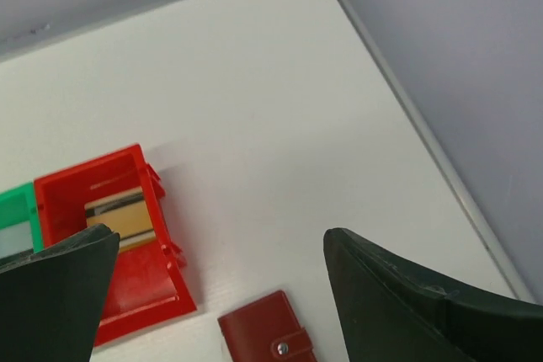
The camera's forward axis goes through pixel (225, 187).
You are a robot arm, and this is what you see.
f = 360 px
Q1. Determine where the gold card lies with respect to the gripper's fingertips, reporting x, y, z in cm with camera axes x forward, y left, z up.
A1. (27.0, 12.0, -1.8)

